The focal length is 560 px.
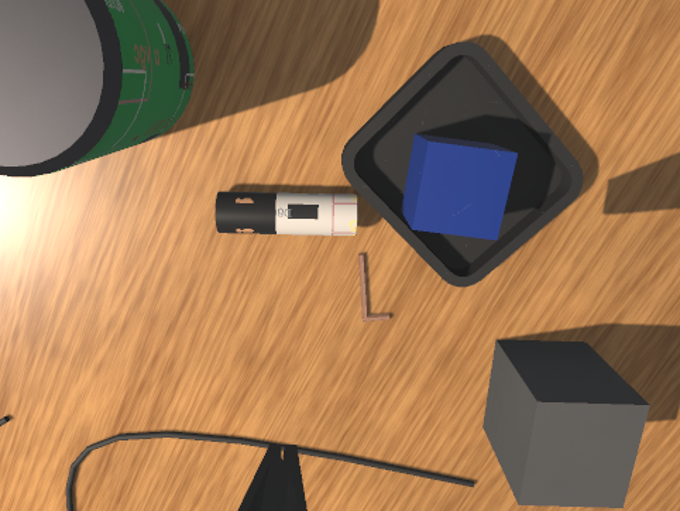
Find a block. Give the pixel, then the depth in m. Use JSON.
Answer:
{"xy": [562, 424], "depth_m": 0.260}

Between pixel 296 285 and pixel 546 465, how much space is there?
0.505 ft

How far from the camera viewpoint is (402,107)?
280 mm

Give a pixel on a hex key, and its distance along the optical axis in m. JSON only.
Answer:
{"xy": [364, 294], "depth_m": 0.307}

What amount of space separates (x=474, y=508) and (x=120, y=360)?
0.239 m

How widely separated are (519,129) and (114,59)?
0.193 m

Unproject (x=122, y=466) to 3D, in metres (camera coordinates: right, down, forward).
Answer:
(-0.135, 0.131, 0.340)

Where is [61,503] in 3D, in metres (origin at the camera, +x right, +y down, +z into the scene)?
(-0.178, 0.158, 0.347)

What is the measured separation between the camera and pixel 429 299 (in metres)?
0.312

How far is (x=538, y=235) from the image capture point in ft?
0.995

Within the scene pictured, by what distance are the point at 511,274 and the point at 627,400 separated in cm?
8.4

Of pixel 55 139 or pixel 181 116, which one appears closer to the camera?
pixel 55 139

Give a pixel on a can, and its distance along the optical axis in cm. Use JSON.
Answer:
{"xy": [27, 54], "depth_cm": 16.8}

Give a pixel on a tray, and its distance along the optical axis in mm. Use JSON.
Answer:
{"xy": [469, 113], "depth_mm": 281}

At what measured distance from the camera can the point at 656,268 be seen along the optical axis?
31.1 cm

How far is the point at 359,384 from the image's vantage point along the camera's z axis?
327mm

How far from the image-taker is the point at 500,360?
1.021ft

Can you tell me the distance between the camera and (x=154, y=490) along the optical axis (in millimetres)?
345

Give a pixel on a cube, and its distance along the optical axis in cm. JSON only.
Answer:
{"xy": [457, 187], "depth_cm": 25.1}

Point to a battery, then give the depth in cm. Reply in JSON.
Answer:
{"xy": [287, 213], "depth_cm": 27.5}

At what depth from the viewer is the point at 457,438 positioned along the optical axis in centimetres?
33.9
